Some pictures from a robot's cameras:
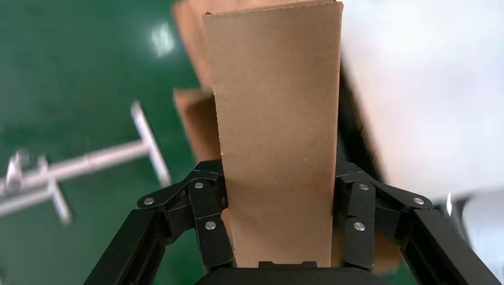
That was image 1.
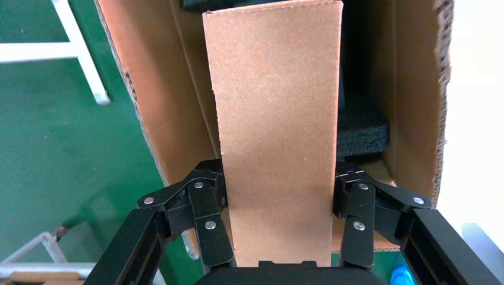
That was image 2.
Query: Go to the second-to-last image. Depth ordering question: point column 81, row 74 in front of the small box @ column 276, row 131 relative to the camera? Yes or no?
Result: No
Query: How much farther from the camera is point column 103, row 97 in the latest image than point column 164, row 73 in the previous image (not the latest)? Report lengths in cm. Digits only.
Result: 65.8
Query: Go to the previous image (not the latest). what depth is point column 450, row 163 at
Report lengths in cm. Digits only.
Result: 54.4
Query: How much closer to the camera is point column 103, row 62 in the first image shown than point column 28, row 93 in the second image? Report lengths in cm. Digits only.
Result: 71.0
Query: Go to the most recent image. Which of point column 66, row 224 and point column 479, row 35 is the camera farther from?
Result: point column 66, row 224
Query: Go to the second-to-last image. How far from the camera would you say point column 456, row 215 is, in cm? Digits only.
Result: 57.3
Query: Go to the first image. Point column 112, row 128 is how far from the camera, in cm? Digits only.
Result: 72.3
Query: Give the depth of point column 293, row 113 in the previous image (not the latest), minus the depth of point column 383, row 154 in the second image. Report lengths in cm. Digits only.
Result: -32.5
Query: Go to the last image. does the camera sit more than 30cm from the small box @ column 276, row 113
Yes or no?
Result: No
